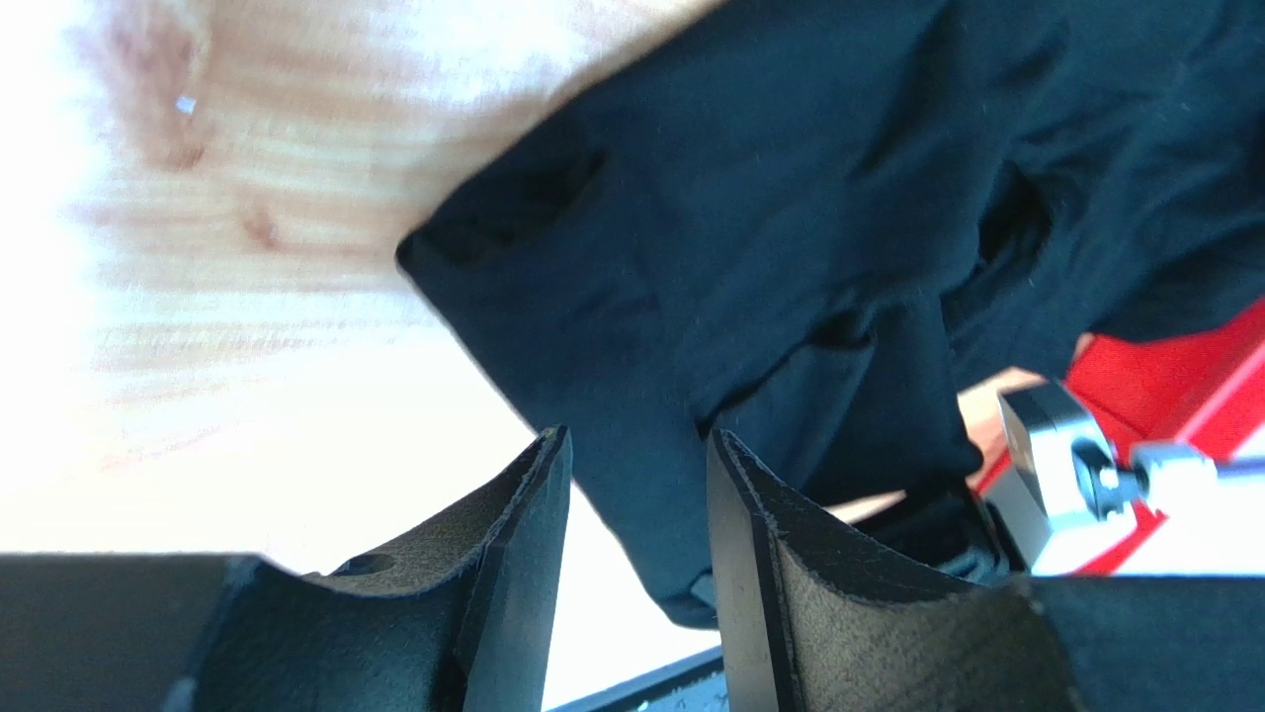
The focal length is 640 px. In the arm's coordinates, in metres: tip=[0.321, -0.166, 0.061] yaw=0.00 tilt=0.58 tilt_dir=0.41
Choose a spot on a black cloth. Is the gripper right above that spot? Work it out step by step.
Black cloth: at (881, 191)
Spot straight below the gripper: (555, 342)
Offset right in the image ≈ 0.118 m
Offset up in the image ≈ 0.023 m
Image right, in the arm's axes = (cos(yaw), sin(yaw)) = (cos(0.00), sin(0.00)) = (1.000, 0.000)
Image up, in the arm's axes = (-sin(yaw), cos(yaw)) = (0.000, 1.000)
Move = offset right · image right + offset up · image up = 0.118 · (1.000, 0.000) + 0.023 · (0.000, 1.000) = (0.118, 0.023) m
New position = tip + move = (0.321, -0.166) + (0.118, 0.023) = (0.439, -0.143) m
Length of the move = √(0.118² + 0.023²) = 0.120 m
Lined up (within 0.02 m)? 0.120 ≥ 0.02, so no
